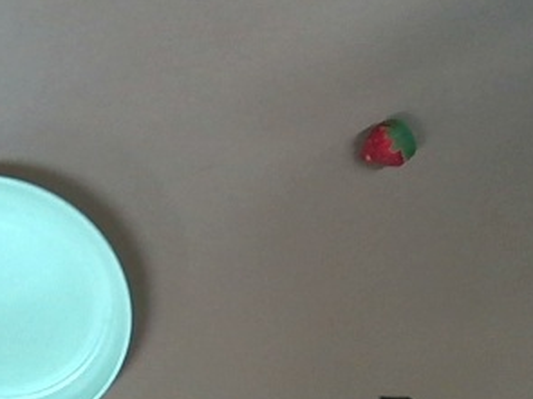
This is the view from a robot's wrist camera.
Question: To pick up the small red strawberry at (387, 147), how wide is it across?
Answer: around 1.3 in

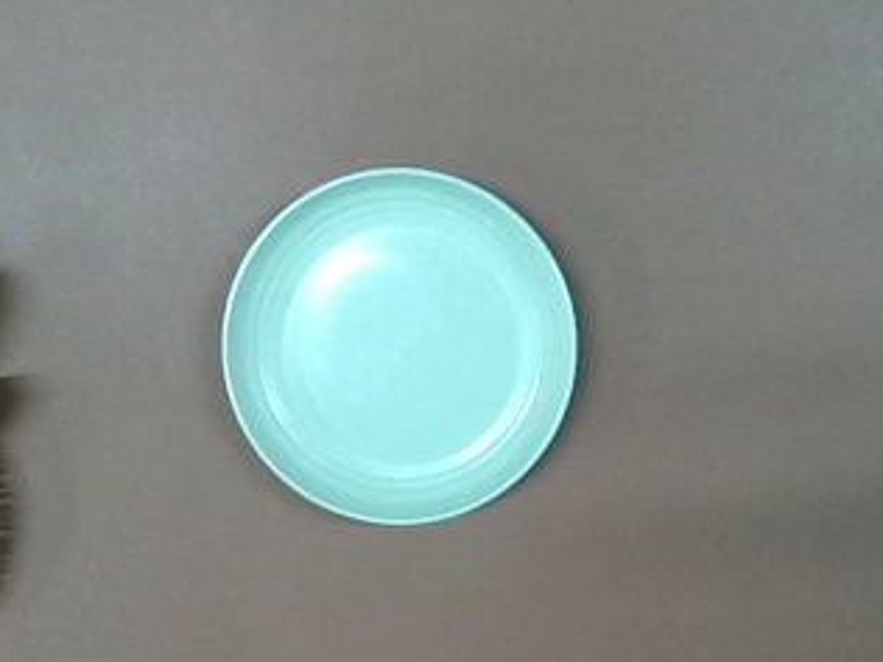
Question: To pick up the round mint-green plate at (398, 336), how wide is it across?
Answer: around 7.8 in

